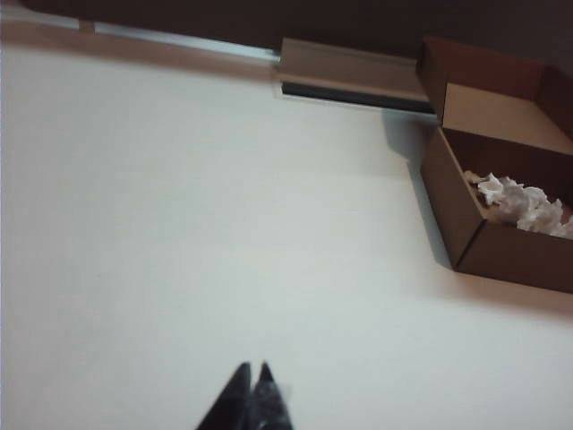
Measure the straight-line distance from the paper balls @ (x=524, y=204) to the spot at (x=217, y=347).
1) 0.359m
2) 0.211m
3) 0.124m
1)
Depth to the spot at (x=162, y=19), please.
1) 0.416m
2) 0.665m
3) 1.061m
2)
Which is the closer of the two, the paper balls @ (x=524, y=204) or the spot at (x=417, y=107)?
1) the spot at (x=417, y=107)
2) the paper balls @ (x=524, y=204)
2)
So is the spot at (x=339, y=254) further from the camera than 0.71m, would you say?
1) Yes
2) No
2)
